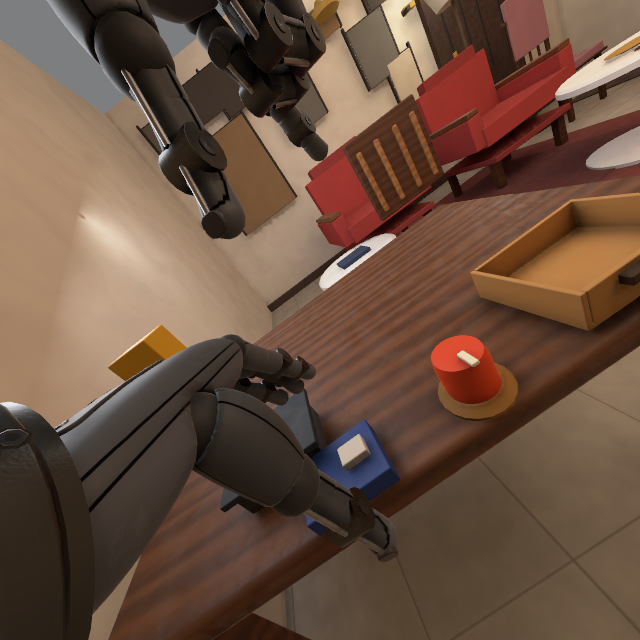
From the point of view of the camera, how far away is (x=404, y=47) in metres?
3.664

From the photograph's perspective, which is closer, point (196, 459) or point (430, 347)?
point (196, 459)

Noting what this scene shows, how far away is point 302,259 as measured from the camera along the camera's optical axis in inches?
171.92

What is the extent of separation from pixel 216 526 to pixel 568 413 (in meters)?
1.181

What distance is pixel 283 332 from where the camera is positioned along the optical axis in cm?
100.4

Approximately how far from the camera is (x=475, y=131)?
2.417 meters

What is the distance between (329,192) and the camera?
121.31 inches

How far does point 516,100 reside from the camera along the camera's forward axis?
250.9cm

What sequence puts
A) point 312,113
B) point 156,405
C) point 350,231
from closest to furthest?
point 156,405 → point 350,231 → point 312,113

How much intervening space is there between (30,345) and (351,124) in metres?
4.531

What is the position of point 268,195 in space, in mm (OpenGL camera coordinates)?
(-778, 1880, -3840)

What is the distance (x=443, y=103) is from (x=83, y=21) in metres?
4.009

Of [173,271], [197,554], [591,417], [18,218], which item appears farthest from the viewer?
[173,271]

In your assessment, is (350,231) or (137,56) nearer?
(137,56)

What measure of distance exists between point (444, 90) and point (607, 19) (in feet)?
10.283

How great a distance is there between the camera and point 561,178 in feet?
7.050

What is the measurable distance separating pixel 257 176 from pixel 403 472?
4234 mm

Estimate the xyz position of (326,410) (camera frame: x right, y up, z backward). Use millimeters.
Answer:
(13, -181, -509)

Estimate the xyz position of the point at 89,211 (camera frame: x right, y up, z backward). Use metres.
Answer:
(-1.395, 0.657, -1.539)

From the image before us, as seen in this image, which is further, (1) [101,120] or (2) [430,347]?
(1) [101,120]

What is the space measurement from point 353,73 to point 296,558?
510.8 cm

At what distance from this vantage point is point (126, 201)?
6.926ft

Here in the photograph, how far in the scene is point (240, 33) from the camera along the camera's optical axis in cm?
10.4
